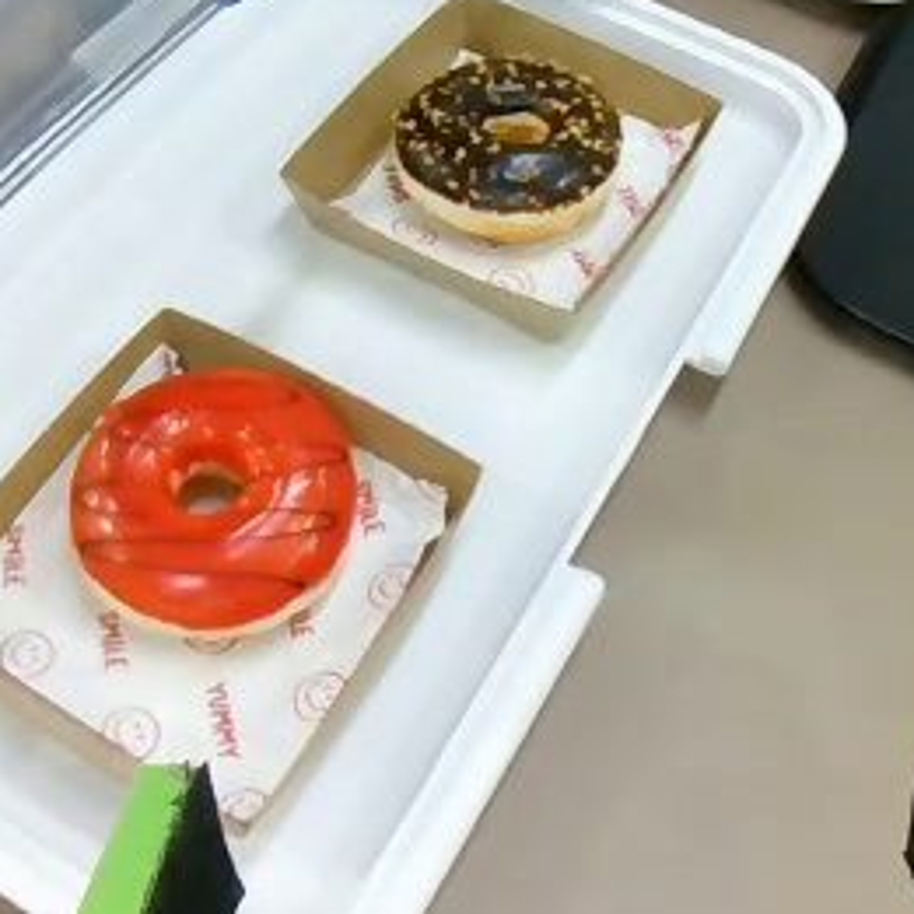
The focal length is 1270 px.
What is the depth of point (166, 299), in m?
0.469
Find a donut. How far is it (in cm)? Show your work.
Pixel: (211, 488)
Opposite edges: (71, 500), (351, 500)
Size in pixels = 351 − 71 = 280 px
Physical size ≈ 9.0 cm
Depth = focal length × physical size ÷ size in pixels = 1270 × 9.0 ÷ 280 = 40.8 cm
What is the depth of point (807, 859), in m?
0.379
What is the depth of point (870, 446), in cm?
47.1
